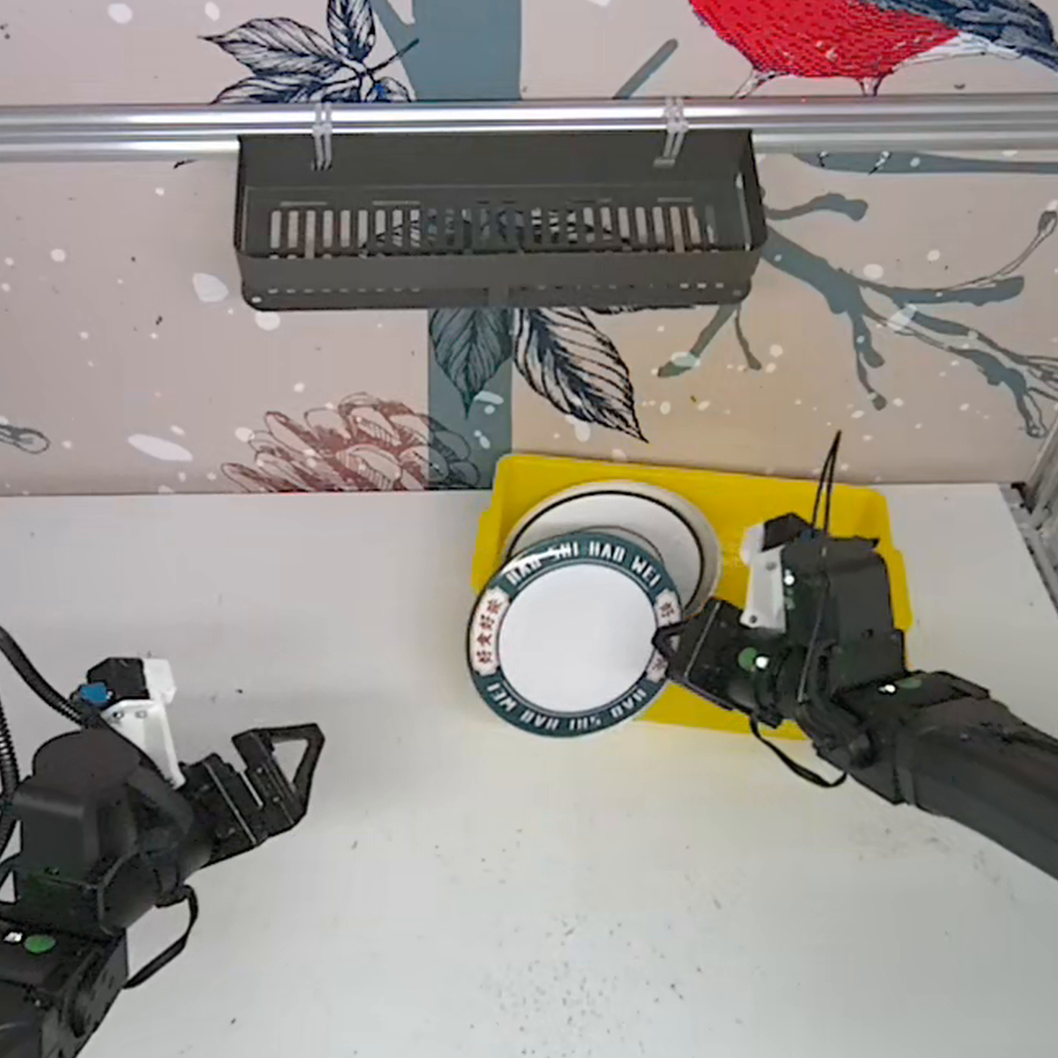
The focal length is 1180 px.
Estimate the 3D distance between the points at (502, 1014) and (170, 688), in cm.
35.7
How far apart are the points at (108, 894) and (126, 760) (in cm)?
7.3
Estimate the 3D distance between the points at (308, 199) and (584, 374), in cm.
35.2
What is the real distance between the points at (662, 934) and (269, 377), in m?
0.639
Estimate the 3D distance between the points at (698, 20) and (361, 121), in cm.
27.9
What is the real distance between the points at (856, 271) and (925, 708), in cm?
57.0
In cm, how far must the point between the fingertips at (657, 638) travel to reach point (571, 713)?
9.2
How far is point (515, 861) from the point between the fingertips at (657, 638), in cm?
21.9
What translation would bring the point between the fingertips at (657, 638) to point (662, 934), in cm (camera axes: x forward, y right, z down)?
-0.9, 0.2, 23.4
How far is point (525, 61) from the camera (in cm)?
96.5
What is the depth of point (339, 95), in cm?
98.6
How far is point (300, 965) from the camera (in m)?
0.918
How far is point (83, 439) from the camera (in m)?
1.240
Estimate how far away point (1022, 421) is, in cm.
123.6
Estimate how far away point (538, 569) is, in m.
1.012
